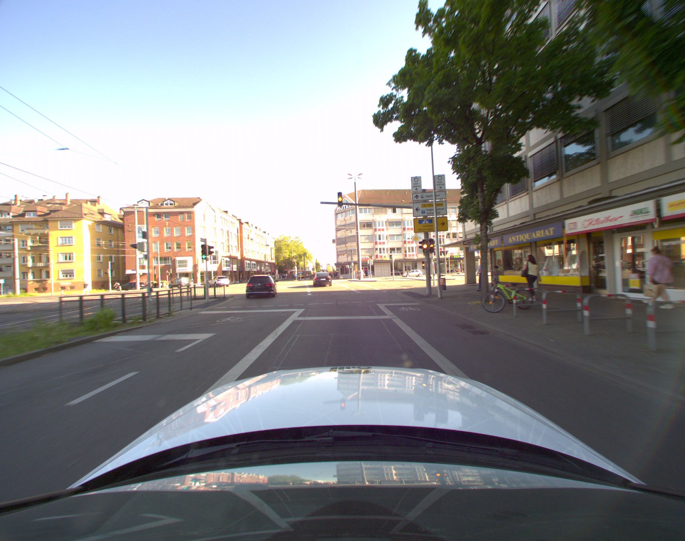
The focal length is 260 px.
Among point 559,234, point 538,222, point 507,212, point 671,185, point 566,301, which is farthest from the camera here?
point 507,212

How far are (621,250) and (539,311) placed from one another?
4.89m

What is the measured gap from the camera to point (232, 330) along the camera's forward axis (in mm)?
6602

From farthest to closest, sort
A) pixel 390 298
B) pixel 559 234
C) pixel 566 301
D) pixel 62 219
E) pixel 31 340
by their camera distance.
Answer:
pixel 62 219 → pixel 390 298 → pixel 559 234 → pixel 566 301 → pixel 31 340

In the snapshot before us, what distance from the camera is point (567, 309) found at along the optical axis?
751cm

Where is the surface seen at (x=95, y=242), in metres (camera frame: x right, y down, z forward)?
(-53.99, -5.56, 54.93)

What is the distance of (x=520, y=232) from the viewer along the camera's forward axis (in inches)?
452

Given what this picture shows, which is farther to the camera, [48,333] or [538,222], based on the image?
[538,222]

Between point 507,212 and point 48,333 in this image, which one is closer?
point 48,333

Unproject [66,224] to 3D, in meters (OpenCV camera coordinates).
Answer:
(-56.84, -8.90, 51.84)

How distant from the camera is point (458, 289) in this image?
15785 mm

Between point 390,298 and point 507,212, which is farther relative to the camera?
point 507,212

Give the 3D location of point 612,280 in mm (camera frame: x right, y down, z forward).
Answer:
(9552, 424, 9216)

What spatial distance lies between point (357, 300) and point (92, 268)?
67835 millimetres

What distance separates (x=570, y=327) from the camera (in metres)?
5.50

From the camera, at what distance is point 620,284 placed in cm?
905

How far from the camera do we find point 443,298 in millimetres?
12188

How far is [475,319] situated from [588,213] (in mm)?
5456

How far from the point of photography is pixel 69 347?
5.18m

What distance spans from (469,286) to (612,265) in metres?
7.74

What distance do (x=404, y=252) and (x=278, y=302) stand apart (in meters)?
49.8

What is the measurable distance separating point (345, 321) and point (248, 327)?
2659mm

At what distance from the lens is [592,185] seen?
979 cm
